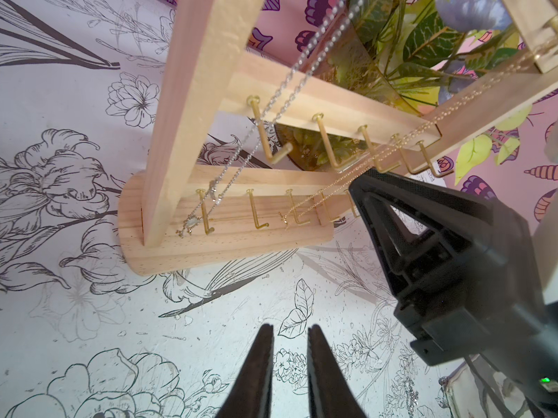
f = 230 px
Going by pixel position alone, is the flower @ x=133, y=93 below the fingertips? no
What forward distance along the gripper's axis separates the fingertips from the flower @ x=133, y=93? roughly 215 mm
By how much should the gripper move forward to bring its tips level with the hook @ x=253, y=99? roughly 49 mm
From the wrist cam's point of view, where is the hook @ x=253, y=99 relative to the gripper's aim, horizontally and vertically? 17 mm left; 80 mm up
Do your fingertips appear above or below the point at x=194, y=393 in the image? above
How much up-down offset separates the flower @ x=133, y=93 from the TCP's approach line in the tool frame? 74 mm up
